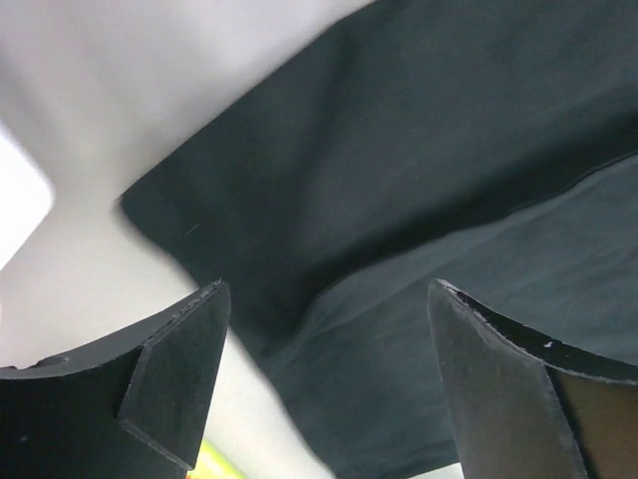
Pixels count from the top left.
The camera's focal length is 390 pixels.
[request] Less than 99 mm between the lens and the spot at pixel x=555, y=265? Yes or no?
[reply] No.
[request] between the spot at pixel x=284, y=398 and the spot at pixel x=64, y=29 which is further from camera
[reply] The spot at pixel x=284, y=398.
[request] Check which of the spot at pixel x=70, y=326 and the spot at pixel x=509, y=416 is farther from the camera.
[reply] The spot at pixel x=70, y=326.
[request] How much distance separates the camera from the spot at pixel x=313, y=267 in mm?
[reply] 241 mm.
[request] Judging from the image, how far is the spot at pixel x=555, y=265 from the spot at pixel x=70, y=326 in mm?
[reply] 323 mm.
